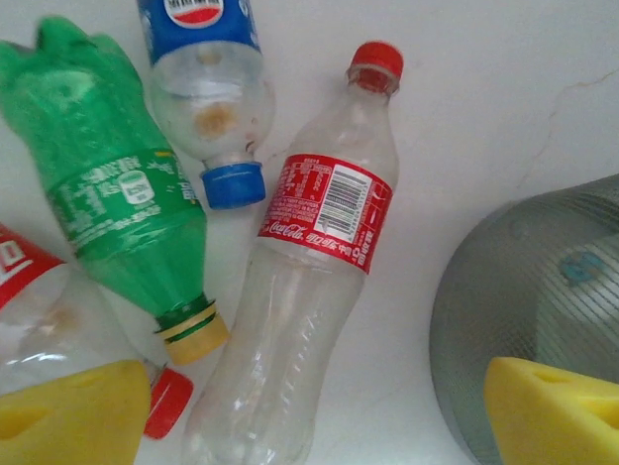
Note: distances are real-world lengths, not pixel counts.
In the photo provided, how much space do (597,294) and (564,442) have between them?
0.12 metres

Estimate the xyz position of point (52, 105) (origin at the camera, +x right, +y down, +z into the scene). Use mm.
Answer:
(-106, -52, 159)

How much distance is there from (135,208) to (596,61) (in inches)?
14.42

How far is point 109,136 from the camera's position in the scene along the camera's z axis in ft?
0.54

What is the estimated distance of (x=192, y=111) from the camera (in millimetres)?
189

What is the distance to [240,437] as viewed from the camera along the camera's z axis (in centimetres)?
18.0

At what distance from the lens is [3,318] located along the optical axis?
15.2 cm

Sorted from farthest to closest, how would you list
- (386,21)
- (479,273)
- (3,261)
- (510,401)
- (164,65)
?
(386,21) → (479,273) → (164,65) → (3,261) → (510,401)

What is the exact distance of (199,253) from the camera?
7.35 inches

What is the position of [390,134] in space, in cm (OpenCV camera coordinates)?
(4.5, -5.4, 21.6)

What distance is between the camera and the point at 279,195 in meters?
0.19

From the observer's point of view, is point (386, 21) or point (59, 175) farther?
point (386, 21)

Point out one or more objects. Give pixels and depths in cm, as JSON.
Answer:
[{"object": "red-labelled bottle", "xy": [319, 266], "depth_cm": 18.2}, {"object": "green bottle", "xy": [122, 195], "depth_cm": 16.1}, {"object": "blue-capped bottle", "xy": [205, 86], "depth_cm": 18.7}]

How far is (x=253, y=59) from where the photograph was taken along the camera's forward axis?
0.19m

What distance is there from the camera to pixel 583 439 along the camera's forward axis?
6.1 centimetres

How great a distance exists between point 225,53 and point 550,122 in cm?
25.2

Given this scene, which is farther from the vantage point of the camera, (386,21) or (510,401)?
(386,21)

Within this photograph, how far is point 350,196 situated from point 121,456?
0.13m
